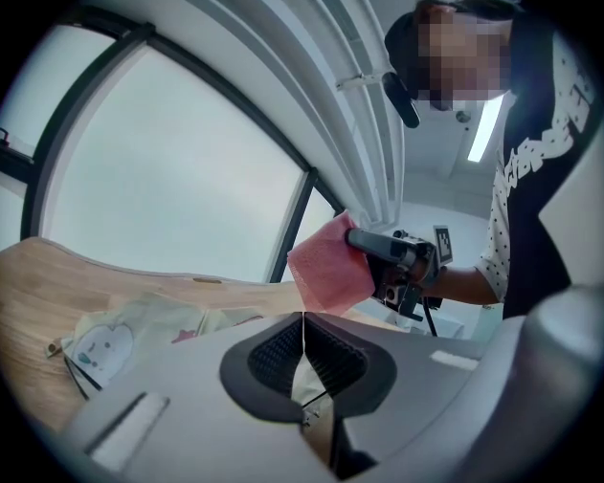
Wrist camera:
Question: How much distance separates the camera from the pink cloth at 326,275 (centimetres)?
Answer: 18.4 centimetres

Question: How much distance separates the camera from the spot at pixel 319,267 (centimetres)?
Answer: 18.3 centimetres

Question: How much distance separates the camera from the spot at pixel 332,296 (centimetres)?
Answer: 18.7 centimetres

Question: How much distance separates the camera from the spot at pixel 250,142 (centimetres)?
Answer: 83.7 centimetres

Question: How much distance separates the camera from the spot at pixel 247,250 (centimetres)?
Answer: 104.3 centimetres

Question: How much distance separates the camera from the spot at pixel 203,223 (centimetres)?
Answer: 75.6 centimetres

